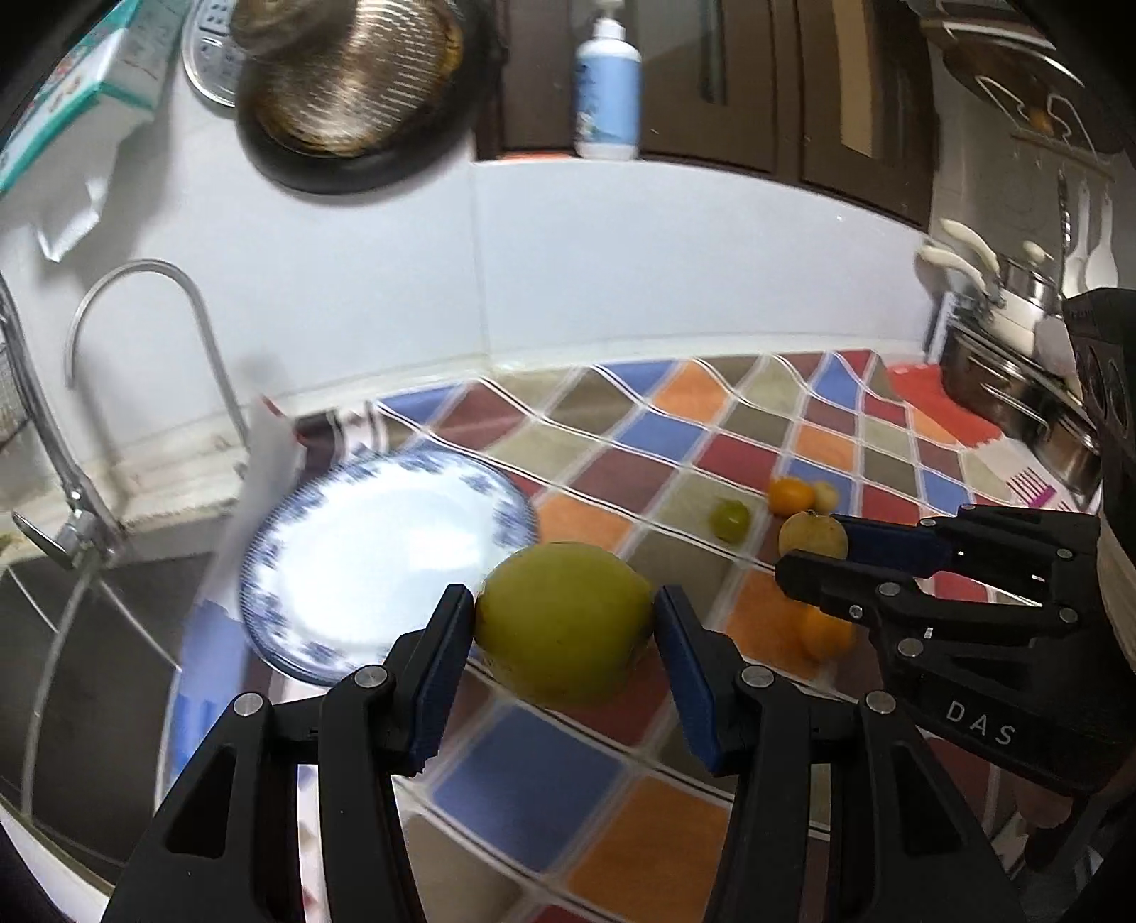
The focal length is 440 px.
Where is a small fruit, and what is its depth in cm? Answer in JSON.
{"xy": [787, 498], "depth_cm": 29.0}
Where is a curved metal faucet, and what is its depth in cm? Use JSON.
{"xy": [238, 421], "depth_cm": 27.8}
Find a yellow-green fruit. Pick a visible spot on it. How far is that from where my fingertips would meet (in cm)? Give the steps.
Where the fingertips would meet: at (562, 596), depth ≈ 13.1 cm
Yellow-green fruit: at (561, 629), depth ≈ 10.2 cm
Ahead = object depth - fingertip depth = 10.2 - 13.1 = -2.9 cm
Right of the fingertips ≈ 0.0 cm
Down from the fingertips ≈ 0.1 cm
Straight-line distance = sqrt(ahead^2 + right^2 + down^2) = sqrt((-2.9)^2 + 0.0^2 + 0.1^2) = 2.9 cm
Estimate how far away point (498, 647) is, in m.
0.105
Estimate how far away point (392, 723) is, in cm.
6.7
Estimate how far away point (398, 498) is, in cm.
32.2
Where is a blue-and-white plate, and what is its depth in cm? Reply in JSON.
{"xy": [348, 565], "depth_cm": 27.0}
